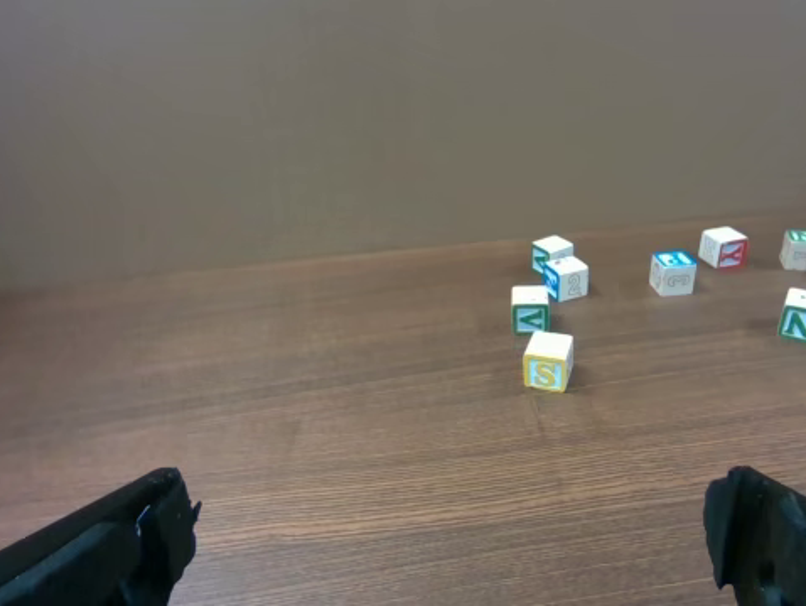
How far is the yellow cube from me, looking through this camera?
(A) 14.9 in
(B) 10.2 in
(A) 14.9 in

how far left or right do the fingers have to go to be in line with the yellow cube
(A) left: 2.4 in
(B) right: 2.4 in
(B) right: 2.4 in

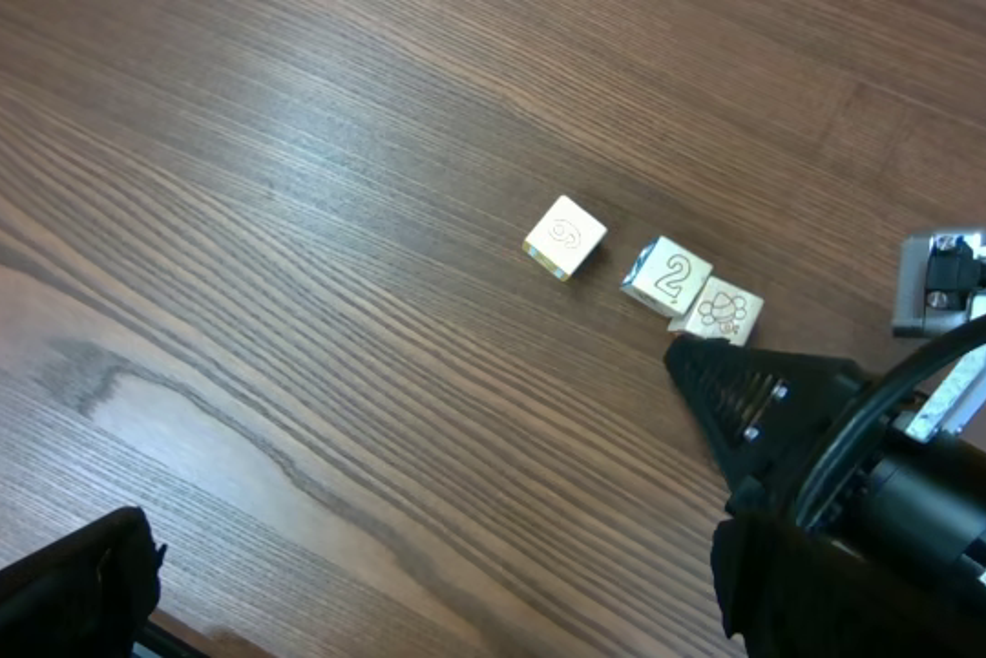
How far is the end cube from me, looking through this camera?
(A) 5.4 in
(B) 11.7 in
(B) 11.7 in

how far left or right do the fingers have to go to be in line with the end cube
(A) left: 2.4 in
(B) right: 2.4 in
(B) right: 2.4 in

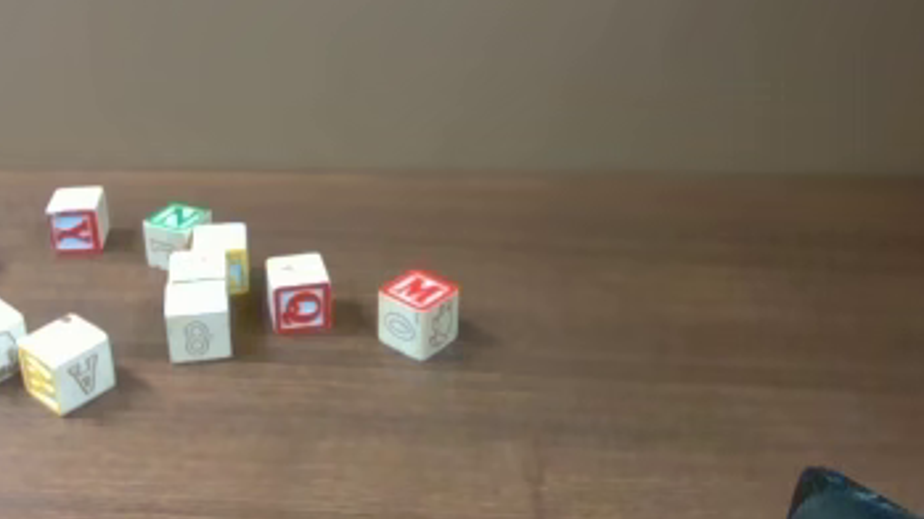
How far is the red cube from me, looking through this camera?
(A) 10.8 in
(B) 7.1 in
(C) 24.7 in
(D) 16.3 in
(D) 16.3 in

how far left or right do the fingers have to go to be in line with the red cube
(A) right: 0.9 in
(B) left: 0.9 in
(A) right: 0.9 in

